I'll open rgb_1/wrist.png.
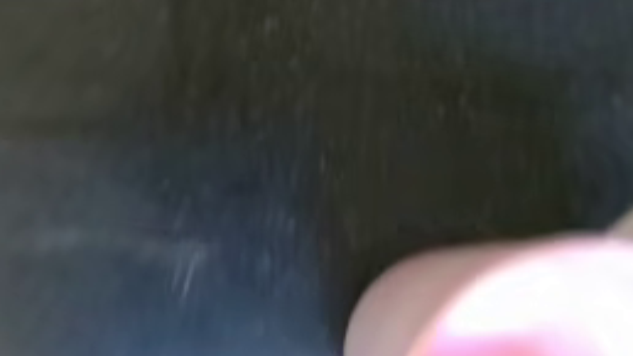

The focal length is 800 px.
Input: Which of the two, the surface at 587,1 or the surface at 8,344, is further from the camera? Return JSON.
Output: {"answer": "surface at 587,1"}
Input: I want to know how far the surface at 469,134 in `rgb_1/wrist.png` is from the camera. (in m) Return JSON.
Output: {"answer_m": 0.236}
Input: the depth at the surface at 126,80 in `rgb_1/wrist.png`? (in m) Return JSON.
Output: {"answer_m": 0.215}
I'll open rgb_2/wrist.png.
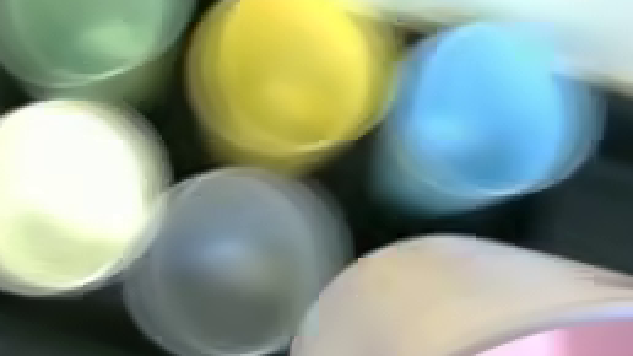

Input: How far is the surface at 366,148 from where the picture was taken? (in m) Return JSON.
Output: {"answer_m": 0.375}
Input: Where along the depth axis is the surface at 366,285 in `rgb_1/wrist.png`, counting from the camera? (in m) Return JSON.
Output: {"answer_m": 0.228}
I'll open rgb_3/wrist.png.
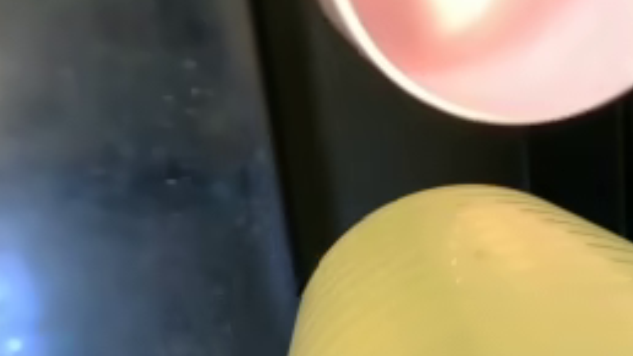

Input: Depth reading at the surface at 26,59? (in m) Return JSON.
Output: {"answer_m": 0.215}
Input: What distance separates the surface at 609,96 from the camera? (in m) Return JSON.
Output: {"answer_m": 0.148}
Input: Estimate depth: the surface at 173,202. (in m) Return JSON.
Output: {"answer_m": 0.228}
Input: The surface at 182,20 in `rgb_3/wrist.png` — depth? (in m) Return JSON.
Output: {"answer_m": 0.220}
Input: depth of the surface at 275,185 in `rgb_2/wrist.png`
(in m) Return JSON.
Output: {"answer_m": 0.314}
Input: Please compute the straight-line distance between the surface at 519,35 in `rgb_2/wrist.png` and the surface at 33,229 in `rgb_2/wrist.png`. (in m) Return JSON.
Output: {"answer_m": 0.218}
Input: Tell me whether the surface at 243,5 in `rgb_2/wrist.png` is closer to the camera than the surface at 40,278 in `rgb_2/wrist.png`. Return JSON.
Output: {"answer": false}
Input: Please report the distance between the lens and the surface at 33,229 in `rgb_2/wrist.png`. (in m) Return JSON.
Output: {"answer_m": 0.306}
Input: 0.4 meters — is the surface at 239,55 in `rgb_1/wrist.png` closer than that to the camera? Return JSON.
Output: {"answer": true}
